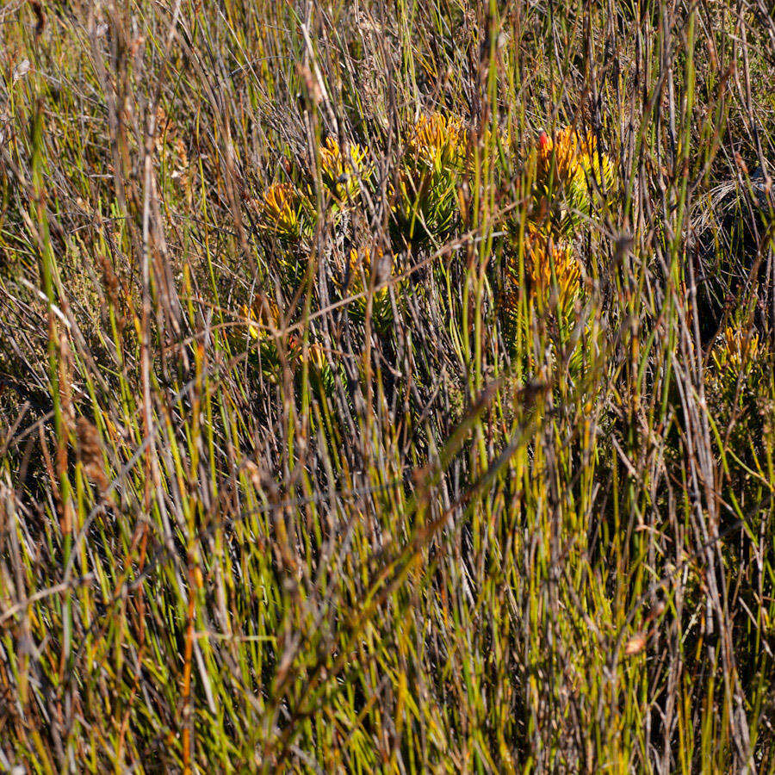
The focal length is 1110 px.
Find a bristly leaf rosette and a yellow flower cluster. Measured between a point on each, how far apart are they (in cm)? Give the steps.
Bristly leaf rosette: at (431, 178), depth ≈ 106.2 cm
Yellow flower cluster: at (569, 175), depth ≈ 103.1 cm
Gap in the image plane ≈ 12.7 cm
Depth gap = 106.2 - 103.1 = 3.1 cm
Straight-line distance = √(gap in the image plane² + depth gap²) = √(12.7² + 3.1²) = 13.1 cm
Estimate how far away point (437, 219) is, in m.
1.09
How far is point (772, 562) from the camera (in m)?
0.98
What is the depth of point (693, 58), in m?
1.33
